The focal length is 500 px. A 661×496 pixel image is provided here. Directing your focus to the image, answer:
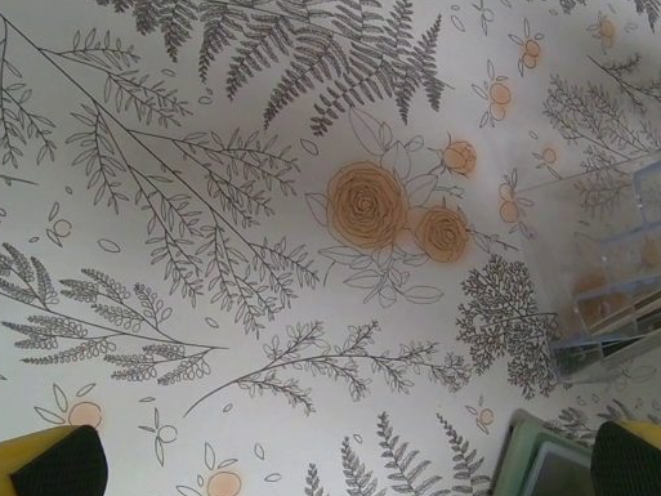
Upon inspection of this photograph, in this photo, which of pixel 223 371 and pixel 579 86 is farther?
pixel 579 86

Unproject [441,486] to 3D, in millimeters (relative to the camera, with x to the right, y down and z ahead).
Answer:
(51, 109, 225)

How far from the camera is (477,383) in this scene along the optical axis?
0.237 m

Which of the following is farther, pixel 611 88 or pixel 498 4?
pixel 611 88

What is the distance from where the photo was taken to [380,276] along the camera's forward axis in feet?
0.737

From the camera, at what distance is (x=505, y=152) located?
0.843ft

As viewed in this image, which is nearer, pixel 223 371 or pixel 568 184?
pixel 223 371

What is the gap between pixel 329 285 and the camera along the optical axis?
0.215m

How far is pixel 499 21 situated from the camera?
0.866ft

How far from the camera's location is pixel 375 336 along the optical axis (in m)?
0.221

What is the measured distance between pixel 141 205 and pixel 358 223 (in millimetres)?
90

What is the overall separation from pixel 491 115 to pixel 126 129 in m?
0.173

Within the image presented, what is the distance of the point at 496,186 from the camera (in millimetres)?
253

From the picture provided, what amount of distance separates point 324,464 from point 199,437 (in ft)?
0.176

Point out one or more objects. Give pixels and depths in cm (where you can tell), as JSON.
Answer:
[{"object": "card holder", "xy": [526, 495], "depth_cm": 23.5}, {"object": "clear plastic box", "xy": [655, 263]}]

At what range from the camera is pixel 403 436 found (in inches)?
8.69

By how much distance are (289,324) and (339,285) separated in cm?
2.8

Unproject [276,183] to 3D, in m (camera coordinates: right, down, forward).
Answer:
(-0.023, -0.027, 0.211)
